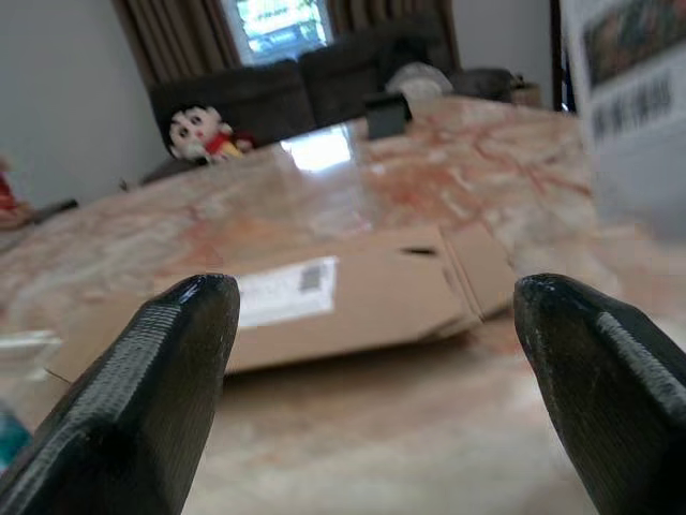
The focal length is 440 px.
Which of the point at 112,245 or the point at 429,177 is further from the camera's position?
the point at 112,245

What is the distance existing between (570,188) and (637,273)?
14.7 cm

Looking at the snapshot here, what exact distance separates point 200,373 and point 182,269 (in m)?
0.414

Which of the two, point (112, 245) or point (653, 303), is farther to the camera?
point (112, 245)

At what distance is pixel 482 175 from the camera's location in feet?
1.550

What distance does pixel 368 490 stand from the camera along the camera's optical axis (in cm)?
18.6

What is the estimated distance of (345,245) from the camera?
388 mm

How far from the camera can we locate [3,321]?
0.470 meters

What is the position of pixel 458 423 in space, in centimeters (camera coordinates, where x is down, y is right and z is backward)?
(7.8, 5.3, -20.4)

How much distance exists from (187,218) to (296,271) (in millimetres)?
343

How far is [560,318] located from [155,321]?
2.88 inches

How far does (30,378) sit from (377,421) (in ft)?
0.956

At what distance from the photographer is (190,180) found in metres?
0.850

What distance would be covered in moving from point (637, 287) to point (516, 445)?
5.32 inches

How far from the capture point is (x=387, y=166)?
59.3cm

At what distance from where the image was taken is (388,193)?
0.499 meters

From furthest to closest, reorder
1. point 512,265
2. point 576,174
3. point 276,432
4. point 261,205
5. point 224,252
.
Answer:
1. point 261,205
2. point 224,252
3. point 576,174
4. point 512,265
5. point 276,432

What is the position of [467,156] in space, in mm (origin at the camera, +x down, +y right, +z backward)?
(-126, 153, -541)

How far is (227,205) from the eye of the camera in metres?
0.634

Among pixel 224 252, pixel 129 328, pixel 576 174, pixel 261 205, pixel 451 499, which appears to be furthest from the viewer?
pixel 261 205

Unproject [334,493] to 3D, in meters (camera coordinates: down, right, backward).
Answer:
(0.103, -0.005, -0.189)

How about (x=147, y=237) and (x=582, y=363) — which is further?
(x=147, y=237)

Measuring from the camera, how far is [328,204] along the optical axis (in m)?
0.520
